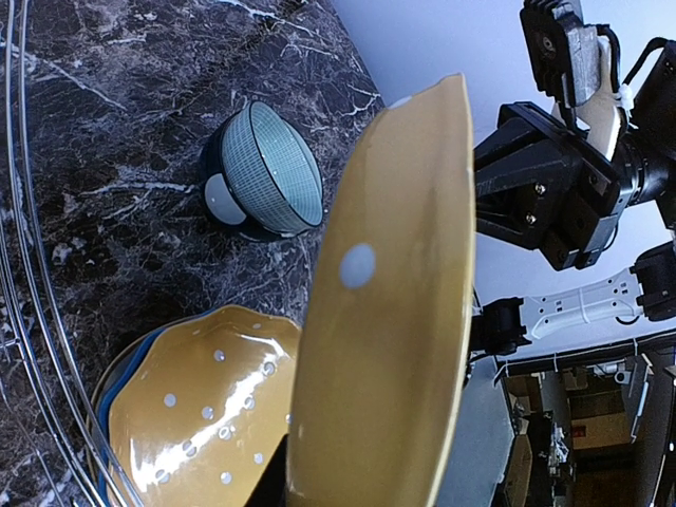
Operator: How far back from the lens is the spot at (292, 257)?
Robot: Close to 36.7 cm.
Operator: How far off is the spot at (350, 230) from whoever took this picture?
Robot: The depth is 6.8 cm.
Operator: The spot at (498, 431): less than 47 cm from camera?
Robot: No
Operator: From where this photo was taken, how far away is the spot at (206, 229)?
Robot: It's 29.6 cm away.
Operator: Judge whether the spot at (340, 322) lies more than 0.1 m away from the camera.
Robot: No
